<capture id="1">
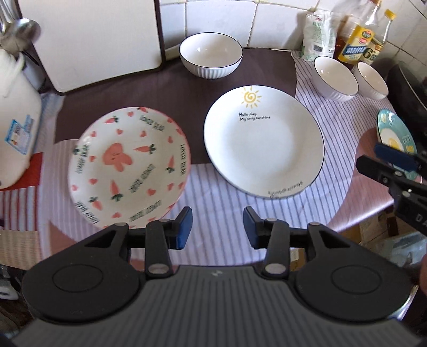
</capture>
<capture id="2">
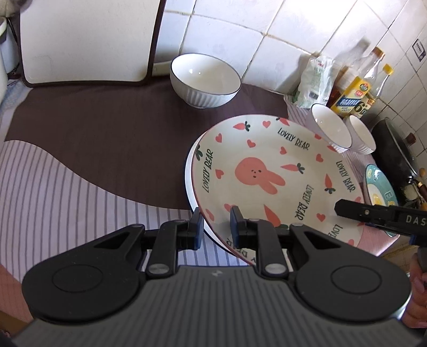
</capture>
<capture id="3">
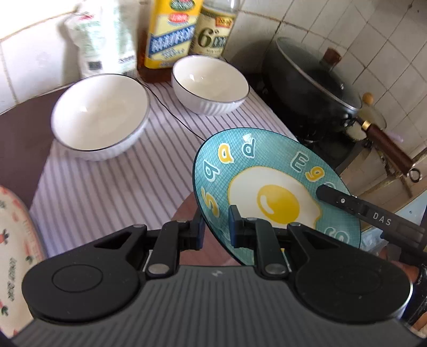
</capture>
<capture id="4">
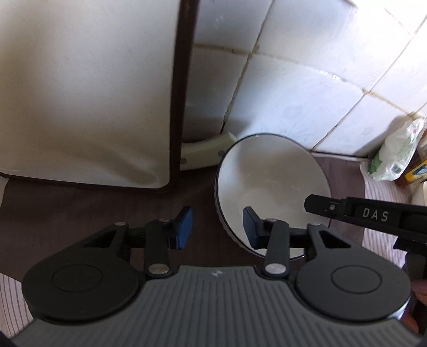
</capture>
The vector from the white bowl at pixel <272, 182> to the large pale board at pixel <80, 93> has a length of 7.3 inches.
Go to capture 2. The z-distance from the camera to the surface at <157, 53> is 12.7 inches.
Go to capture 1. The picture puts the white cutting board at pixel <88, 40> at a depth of 10.1 inches.
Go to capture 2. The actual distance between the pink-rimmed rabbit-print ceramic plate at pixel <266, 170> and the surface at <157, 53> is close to 11.6 inches.
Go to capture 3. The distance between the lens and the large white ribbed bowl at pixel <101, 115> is 8.4 inches.
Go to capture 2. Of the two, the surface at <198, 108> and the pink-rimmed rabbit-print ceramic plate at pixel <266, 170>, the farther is the surface at <198, 108>.
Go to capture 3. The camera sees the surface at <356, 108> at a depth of 12.2 inches.
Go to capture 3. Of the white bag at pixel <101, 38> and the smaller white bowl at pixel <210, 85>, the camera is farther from the smaller white bowl.
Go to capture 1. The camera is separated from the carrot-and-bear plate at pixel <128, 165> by 11.6 inches.
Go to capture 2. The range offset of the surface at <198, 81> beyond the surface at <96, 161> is 4.0 inches.
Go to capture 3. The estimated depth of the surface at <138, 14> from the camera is 8.8 inches.
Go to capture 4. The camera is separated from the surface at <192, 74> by 6.8 inches.
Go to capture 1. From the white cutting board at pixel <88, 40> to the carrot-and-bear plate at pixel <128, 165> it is 9.9 inches.
